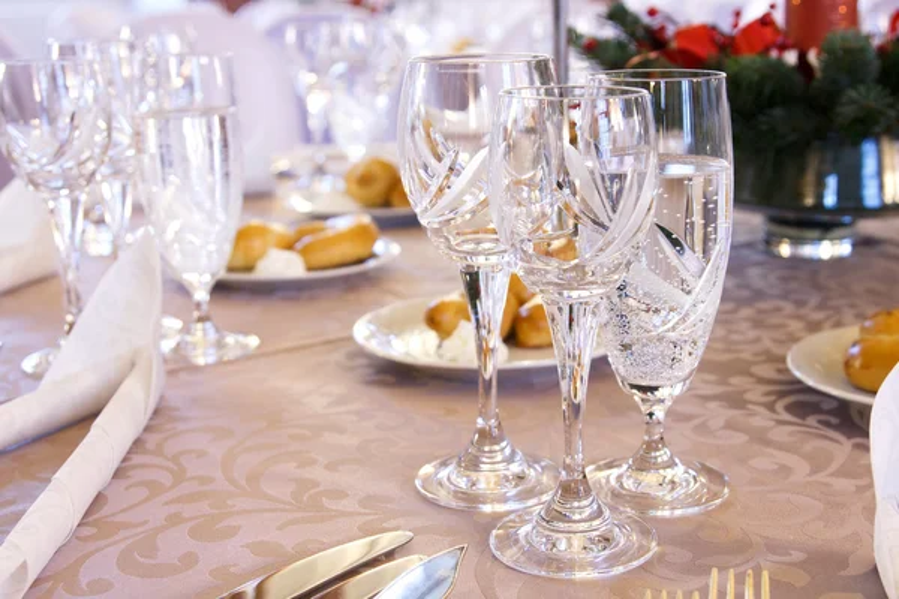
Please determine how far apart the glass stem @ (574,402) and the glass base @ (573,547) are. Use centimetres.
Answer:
5.9 cm.
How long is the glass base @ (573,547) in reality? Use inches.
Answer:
2.7 in.
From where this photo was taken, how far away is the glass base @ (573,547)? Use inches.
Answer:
28.2 in.
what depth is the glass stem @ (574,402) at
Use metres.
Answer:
0.725 m.
